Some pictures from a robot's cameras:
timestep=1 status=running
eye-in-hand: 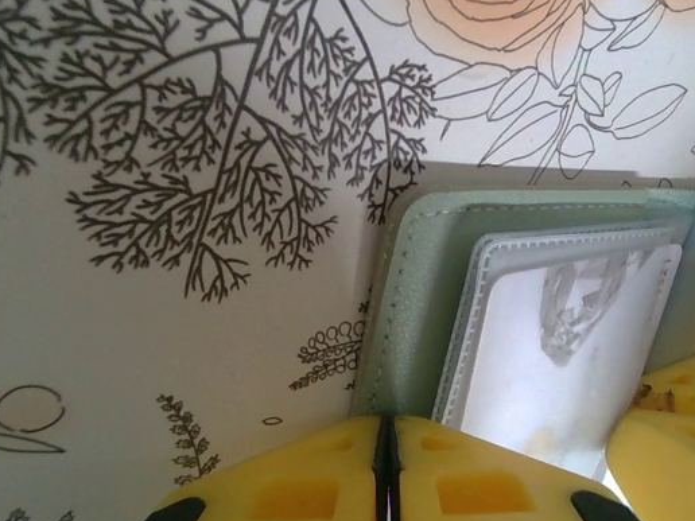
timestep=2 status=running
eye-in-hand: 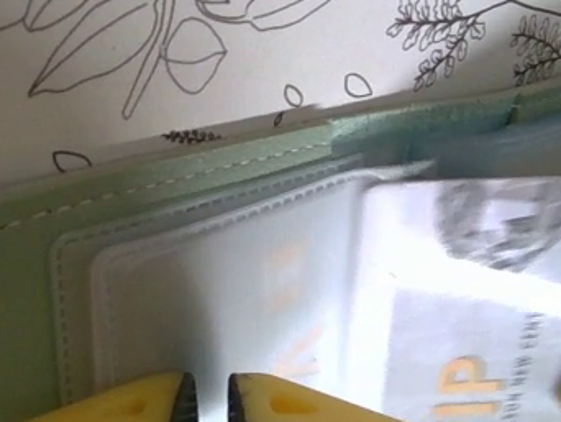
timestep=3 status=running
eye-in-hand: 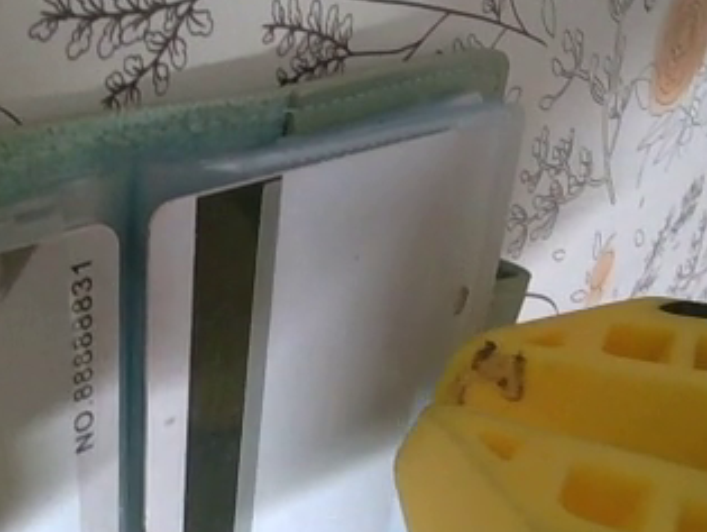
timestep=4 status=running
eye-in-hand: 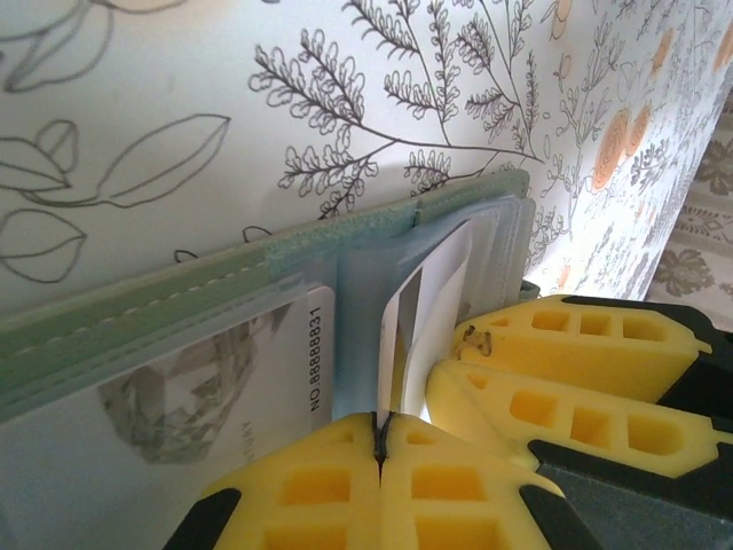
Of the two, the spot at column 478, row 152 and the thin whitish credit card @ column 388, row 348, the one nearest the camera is the thin whitish credit card @ column 388, row 348.
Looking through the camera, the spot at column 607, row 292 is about 35 centimeters away.
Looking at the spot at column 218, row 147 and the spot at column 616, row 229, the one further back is the spot at column 616, row 229.
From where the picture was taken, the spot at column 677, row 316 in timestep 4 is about 12 centimeters away.
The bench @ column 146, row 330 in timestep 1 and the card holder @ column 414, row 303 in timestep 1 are 4 centimeters apart.
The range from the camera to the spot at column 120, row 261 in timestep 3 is 9 centimeters.
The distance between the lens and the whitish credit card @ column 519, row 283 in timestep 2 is 11 centimeters.
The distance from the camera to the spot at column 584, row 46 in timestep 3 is 19 centimeters.
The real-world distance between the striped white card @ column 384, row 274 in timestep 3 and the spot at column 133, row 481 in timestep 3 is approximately 5 centimeters.
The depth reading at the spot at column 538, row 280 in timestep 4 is 20 centimeters.
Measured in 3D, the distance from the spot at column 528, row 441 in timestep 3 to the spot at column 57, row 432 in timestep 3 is 6 centimeters.
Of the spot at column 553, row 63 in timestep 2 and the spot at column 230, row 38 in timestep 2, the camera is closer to the spot at column 230, row 38 in timestep 2.
